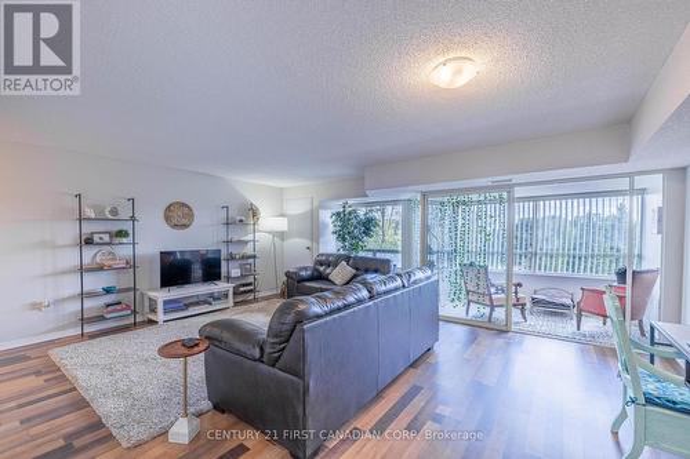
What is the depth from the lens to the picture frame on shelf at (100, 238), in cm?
410.2
